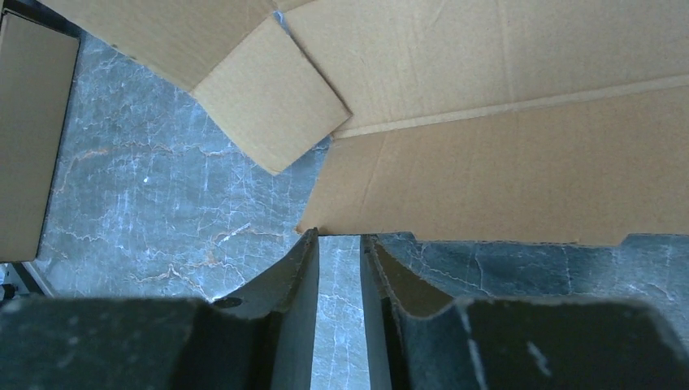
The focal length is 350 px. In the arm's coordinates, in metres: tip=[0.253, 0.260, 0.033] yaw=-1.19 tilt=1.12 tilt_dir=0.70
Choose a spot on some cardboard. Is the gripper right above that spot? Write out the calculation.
Cardboard: at (36, 50)
Spot straight below the gripper: (339, 235)
Offset right in the image ≈ -0.366 m
Offset up in the image ≈ 0.194 m
Image right, in the arm's axes = (cos(yaw), sin(yaw)) = (cos(-1.19), sin(-1.19)) = (0.372, -0.928)
Image up, in the arm's axes = (-sin(yaw), cos(yaw)) = (0.928, 0.372)
Move = offset right · image right + offset up · image up = -0.366 · (0.372, -0.928) + 0.194 · (0.928, 0.372) = (0.044, 0.412) m
Target = tip + move = (0.253, 0.260) + (0.044, 0.412) = (0.297, 0.672) m
Length of the move = √(0.044² + 0.412²) = 0.414 m
Lined up (within 0.02 m)? 0.414 ≥ 0.02, so no
